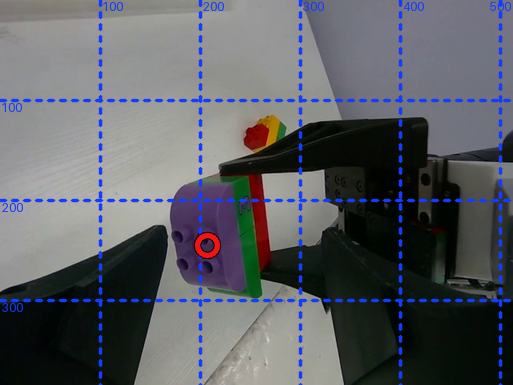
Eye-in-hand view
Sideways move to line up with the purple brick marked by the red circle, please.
left: 1.8 centimetres
